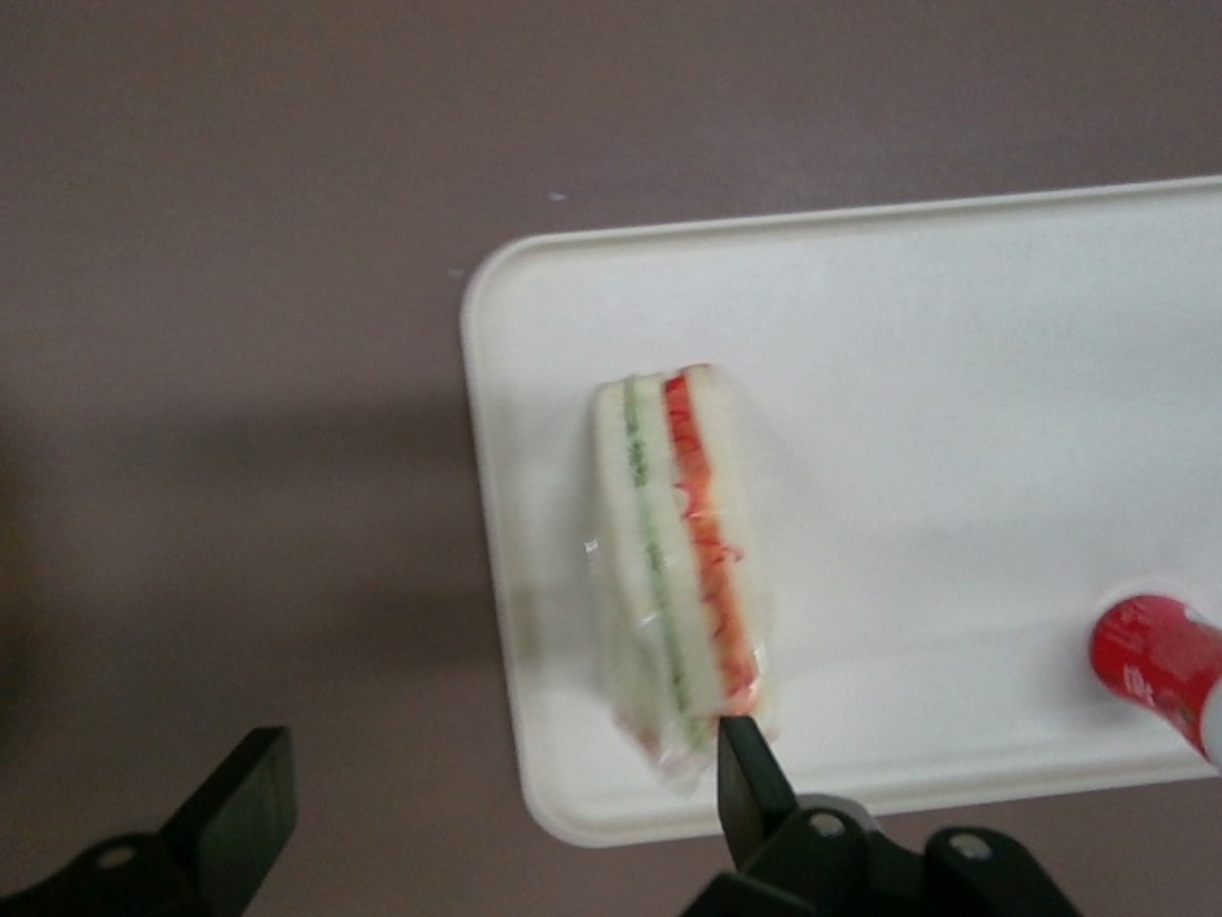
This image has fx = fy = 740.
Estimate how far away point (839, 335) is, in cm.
30.7
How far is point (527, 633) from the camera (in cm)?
32.5
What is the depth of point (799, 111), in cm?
29.2
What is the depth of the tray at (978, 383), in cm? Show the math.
Real span ≈ 27.2 cm
Opposite edges: (838, 212), (890, 810)
Apparent span = √((890 - 838)² + (810 - 212)²) = 600 px
Depth = focal length × real span / apparent span = 740 × 27.2 / 600 = 33.5 cm
